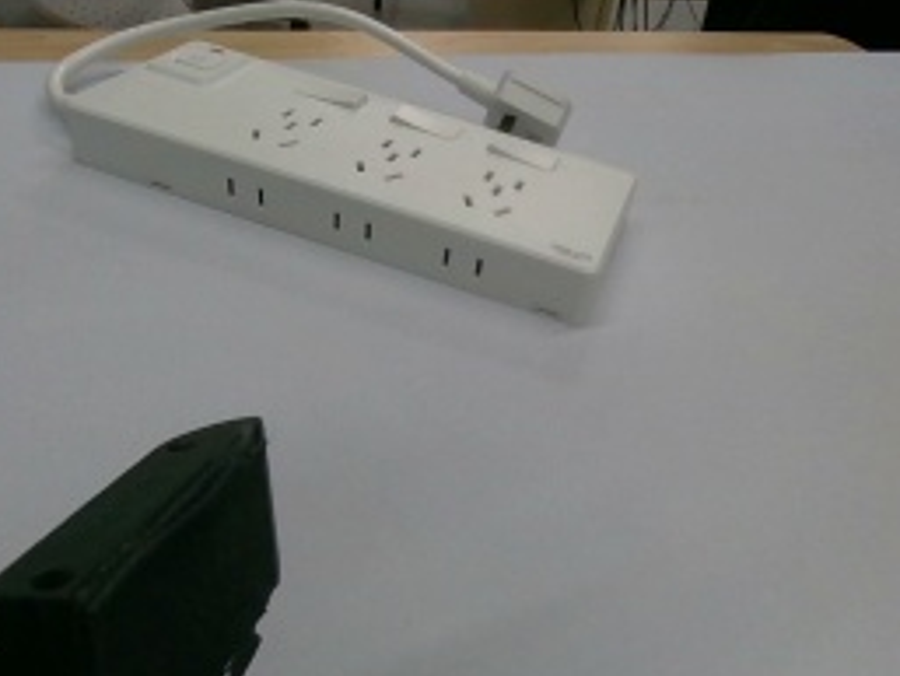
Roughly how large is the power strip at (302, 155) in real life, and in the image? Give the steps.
Real span ≈ 21.6 cm
Opposite edges: (85, 88), (610, 250)
Apparent span = √((610 − 85)² + (250 − 88)²) = 549 px
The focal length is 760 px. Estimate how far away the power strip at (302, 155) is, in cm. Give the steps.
Depth = focal length × real span / apparent span = 760 × 21.6 / 549 = 29.9 cm
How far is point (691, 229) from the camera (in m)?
0.354
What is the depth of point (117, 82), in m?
0.305
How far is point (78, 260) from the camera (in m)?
0.260
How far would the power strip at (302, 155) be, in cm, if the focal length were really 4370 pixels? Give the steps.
Depth = focal length × real span / apparent span = 4370 × 21.6 / 549 = 171.9 cm
